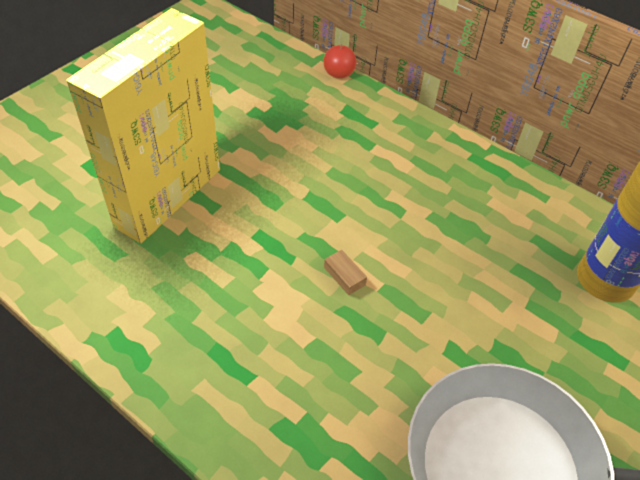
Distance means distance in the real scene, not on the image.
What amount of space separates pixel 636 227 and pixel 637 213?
2.2 cm

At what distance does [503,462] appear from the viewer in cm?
80.7

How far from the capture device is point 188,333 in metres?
0.905

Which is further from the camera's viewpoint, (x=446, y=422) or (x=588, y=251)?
(x=588, y=251)

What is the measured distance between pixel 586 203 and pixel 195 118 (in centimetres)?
64.7

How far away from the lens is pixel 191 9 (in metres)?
1.389

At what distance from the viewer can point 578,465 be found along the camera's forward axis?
0.804 m

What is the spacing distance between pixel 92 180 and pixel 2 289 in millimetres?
231

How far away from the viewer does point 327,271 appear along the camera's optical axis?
0.980 m

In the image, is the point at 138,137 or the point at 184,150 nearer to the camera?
the point at 138,137

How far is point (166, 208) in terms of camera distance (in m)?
1.013

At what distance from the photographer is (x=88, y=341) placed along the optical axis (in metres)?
0.891

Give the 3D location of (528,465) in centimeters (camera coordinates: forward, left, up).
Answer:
(80.6, -25.6, -27.6)

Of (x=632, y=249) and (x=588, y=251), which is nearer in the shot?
(x=632, y=249)

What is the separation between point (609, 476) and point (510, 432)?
12.1 cm

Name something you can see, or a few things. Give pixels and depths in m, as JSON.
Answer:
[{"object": "block", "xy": [345, 272], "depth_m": 0.955}]

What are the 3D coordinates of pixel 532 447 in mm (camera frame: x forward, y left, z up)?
(820, -265, -259)

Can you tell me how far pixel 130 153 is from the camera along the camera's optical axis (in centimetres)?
87.5
